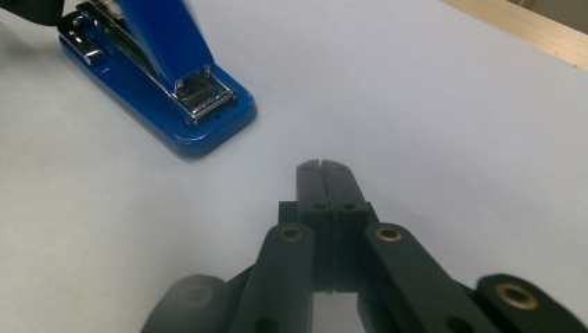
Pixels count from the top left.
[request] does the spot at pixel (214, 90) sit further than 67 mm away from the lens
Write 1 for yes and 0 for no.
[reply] 1
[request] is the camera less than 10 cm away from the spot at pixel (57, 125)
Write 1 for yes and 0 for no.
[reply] 0
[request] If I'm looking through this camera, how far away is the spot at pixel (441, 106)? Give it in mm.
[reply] Somewhere near 184 mm.
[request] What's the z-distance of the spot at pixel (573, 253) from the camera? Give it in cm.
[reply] 13.8 cm, roughly.
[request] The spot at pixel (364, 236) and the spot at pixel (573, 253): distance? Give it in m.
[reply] Just about 0.133 m.
